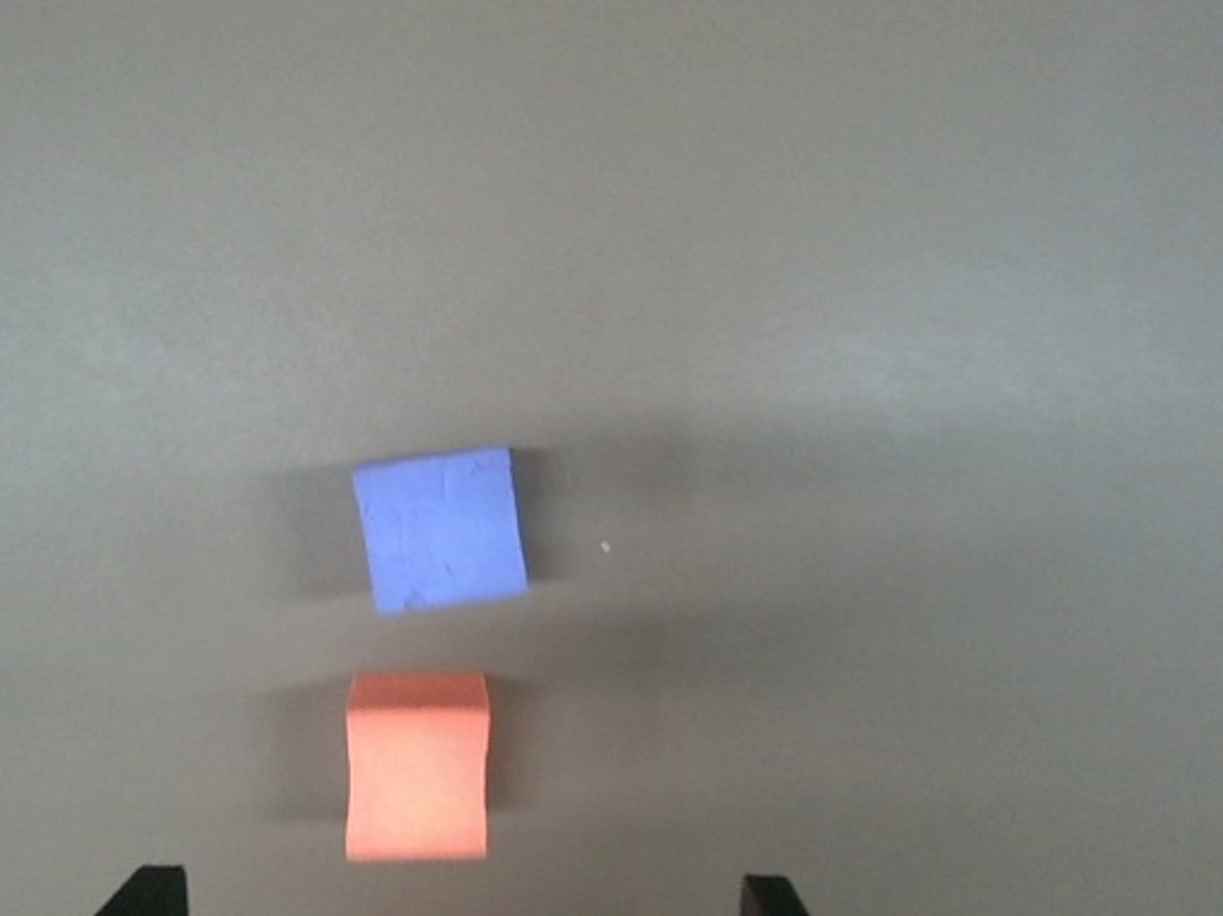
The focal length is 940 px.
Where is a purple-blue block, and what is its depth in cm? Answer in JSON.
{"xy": [438, 513], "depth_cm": 36.8}
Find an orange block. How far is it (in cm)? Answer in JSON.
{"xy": [416, 726], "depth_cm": 38.5}
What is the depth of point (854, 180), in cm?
42.2
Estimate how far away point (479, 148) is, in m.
0.403
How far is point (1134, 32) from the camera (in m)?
0.425
